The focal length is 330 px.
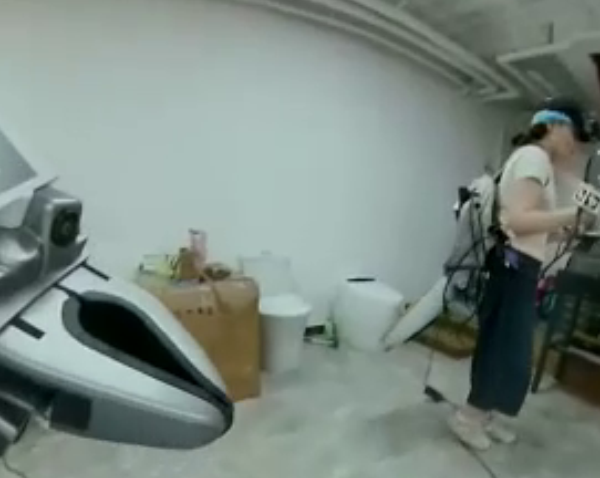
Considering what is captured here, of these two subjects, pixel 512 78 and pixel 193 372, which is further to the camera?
pixel 512 78

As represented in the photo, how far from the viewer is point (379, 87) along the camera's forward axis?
291.6 cm

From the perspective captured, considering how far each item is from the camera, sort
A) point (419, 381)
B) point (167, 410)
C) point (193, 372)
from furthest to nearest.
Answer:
1. point (419, 381)
2. point (193, 372)
3. point (167, 410)

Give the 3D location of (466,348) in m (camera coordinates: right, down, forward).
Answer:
(1.306, 0.813, 2.330)

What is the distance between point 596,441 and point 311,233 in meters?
2.439

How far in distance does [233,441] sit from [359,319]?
1.437m

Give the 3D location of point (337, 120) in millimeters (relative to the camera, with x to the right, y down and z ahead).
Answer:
(273, -945, 2770)

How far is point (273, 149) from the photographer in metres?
2.563

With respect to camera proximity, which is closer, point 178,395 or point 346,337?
point 178,395

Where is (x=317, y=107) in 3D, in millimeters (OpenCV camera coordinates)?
(112, -1012, 2688)

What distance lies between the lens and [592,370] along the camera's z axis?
1.700m

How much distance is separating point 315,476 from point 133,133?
2199mm

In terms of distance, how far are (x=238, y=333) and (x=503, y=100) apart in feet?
13.134

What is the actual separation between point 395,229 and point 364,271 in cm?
51.3

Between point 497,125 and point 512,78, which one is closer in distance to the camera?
point 512,78

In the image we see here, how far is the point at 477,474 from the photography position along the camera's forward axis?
1.024 metres

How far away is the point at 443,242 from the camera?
344.4 centimetres

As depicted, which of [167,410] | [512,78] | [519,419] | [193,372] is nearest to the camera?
[167,410]

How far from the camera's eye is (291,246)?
2670 millimetres

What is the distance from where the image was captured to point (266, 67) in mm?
2491

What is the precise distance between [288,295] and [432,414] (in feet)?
4.261

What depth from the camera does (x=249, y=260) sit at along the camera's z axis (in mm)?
2370

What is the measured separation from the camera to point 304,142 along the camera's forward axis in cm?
266.0
